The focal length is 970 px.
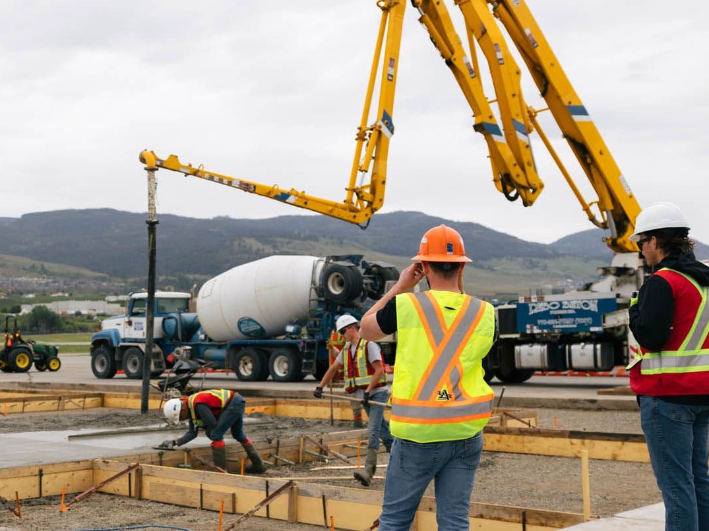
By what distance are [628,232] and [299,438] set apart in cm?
1146

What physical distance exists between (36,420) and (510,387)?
459 inches

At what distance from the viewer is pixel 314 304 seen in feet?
78.2

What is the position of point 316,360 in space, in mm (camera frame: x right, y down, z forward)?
(-939, 2368, 24022)

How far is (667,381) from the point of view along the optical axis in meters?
4.39

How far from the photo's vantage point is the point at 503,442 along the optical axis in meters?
12.8

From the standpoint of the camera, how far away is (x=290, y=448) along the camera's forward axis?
11969 millimetres

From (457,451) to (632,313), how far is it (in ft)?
3.49

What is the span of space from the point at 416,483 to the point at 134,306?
2411cm

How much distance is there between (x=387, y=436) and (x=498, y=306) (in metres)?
13.7

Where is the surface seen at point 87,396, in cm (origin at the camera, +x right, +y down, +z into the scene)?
(-524, 259, 1866)

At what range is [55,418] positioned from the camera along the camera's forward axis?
16.7 metres

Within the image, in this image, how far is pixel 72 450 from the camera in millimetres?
10921

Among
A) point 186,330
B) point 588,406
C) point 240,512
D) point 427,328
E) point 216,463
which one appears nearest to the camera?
point 427,328

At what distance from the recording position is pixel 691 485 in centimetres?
439

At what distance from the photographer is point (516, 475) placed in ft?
36.2

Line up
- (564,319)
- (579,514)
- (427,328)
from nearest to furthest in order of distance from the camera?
1. (427,328)
2. (579,514)
3. (564,319)

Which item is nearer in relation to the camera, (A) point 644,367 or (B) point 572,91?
(A) point 644,367

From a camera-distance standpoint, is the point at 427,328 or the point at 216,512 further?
the point at 216,512

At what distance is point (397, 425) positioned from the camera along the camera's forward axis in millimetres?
4192

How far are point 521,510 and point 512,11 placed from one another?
15.5 meters

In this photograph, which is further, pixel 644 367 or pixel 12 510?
pixel 12 510

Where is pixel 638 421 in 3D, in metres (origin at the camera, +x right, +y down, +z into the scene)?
(4.62, 2.57, 16.23)
